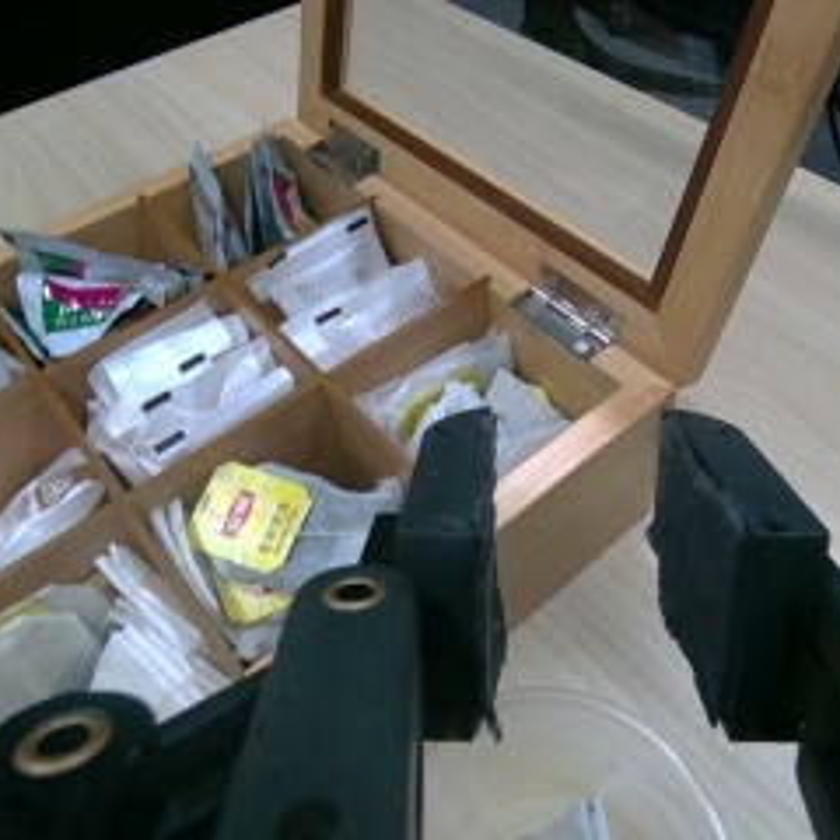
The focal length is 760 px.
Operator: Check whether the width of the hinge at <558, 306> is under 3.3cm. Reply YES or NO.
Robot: YES
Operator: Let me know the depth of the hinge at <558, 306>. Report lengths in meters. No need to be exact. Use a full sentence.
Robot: Along the camera's viewing axis, the hinge at <558, 306> is 0.27m out.
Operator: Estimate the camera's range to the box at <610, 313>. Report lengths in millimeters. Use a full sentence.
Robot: The camera sees the box at <610, 313> at a depth of 254mm.
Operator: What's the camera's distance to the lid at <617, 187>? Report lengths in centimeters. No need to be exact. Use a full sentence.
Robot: The distance between the lens and the lid at <617, 187> is 25cm.
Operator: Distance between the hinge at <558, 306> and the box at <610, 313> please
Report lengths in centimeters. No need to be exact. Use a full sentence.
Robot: The distance of the hinge at <558, 306> from the box at <610, 313> is about 2cm.
